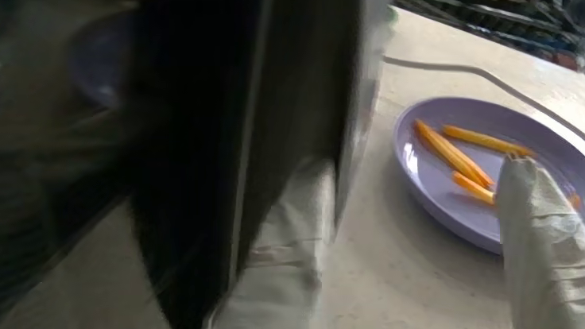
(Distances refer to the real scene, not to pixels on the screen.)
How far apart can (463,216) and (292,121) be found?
0.295m

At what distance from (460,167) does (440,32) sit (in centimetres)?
29.8

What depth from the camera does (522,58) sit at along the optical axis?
66.1 centimetres

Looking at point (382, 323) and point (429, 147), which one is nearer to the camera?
point (382, 323)

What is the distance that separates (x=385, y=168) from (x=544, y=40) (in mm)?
864

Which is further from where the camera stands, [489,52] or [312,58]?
[489,52]

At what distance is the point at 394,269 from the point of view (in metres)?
0.340

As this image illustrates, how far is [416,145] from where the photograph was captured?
17.82 inches

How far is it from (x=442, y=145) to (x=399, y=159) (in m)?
0.072

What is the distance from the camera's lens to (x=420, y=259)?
35.0cm

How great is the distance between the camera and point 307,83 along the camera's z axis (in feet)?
0.416

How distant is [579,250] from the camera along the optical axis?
0.289ft

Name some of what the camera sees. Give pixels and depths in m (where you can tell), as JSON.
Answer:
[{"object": "lavender plate", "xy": [563, 152], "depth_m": 0.463}, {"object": "cable", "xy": [524, 105]}]

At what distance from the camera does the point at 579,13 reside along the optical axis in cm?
100.9

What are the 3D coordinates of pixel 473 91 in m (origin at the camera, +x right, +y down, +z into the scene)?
(0.202, -0.082, 0.556)

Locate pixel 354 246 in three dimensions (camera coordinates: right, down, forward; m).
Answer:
(0.044, 0.057, 0.351)

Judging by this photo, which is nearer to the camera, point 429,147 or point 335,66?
point 335,66

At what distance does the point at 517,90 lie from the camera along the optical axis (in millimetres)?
583
